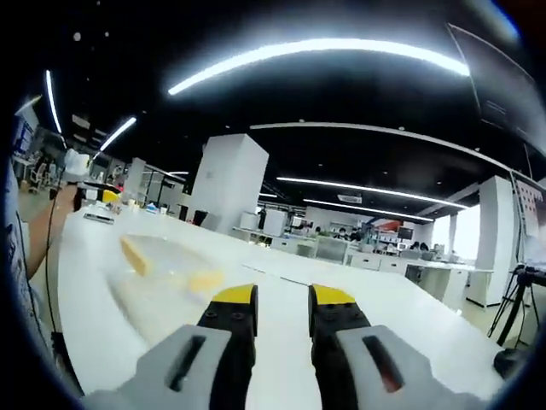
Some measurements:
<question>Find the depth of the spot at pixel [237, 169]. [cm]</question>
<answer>328.2 centimetres.</answer>
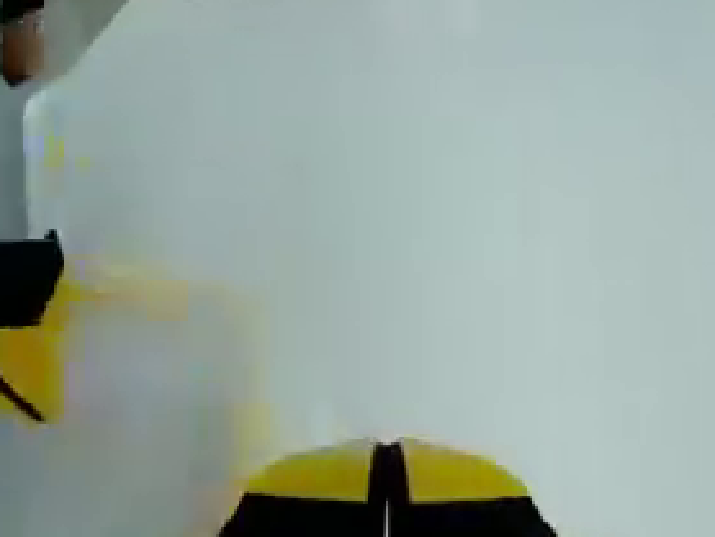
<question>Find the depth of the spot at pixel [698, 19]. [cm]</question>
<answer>44.2 centimetres.</answer>
